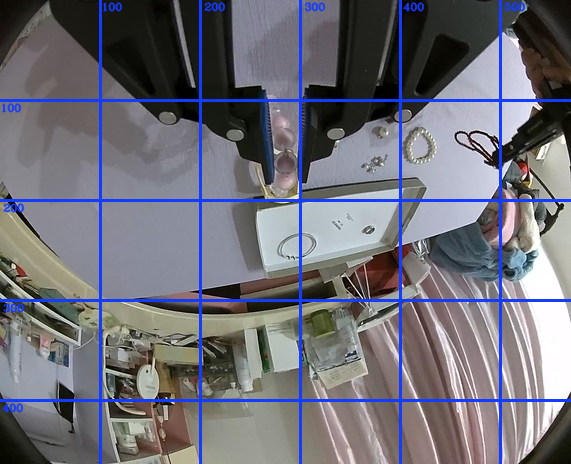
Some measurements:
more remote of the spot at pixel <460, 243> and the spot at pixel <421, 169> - The spot at pixel <460, 243>.
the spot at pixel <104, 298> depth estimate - 43.9 cm.
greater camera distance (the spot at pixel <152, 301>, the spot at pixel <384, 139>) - The spot at pixel <152, 301>.
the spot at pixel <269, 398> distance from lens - 86.3 cm.
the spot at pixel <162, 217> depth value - 28.9 cm.
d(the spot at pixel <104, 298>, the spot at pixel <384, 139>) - 74.2 cm.
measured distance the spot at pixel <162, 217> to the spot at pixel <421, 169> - 43.7 cm.
